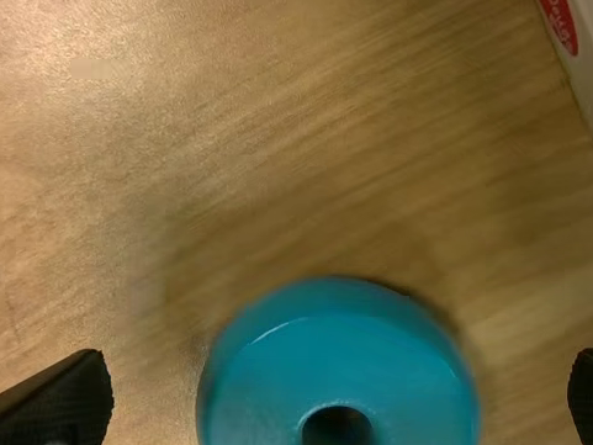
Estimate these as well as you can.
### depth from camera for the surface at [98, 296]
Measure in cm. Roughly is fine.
about 12 cm

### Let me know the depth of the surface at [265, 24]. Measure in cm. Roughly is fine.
about 10 cm

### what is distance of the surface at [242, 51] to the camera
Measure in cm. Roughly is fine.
about 11 cm

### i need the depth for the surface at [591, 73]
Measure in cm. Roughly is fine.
about 9 cm

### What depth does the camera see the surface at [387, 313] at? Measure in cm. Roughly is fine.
about 10 cm

